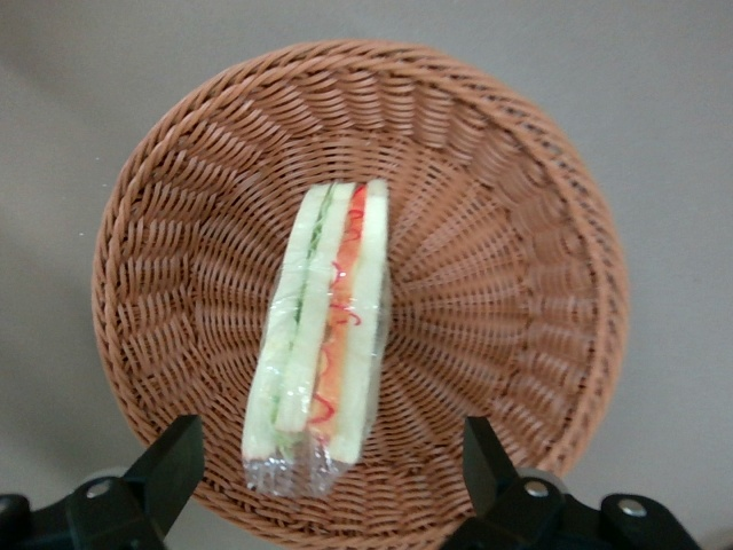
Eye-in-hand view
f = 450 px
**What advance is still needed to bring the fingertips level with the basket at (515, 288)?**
11 cm ahead.

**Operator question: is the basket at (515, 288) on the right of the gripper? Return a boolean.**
True

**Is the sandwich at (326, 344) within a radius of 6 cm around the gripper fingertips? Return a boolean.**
True

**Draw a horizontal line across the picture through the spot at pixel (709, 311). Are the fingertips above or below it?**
In the picture, the fingertips are below the spot at pixel (709, 311).

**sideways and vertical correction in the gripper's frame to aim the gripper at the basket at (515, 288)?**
It's 10 cm to the right and 3 cm up.

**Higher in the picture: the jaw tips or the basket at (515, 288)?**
In the picture, the basket at (515, 288) appears higher than the jaw tips.

